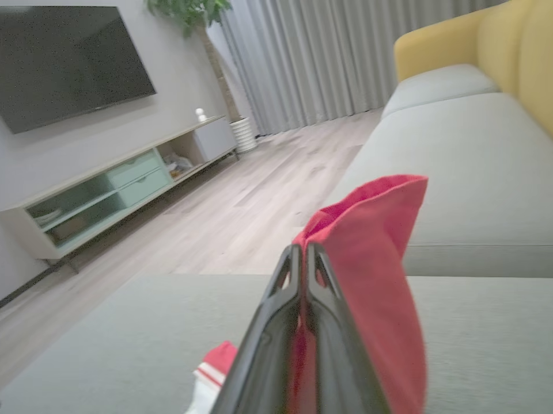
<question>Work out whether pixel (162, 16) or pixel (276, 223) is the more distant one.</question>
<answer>pixel (162, 16)</answer>
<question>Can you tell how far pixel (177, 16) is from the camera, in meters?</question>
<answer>3.02</answer>
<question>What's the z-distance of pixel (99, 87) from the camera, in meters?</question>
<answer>2.30</answer>
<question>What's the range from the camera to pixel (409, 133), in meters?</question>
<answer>0.94</answer>
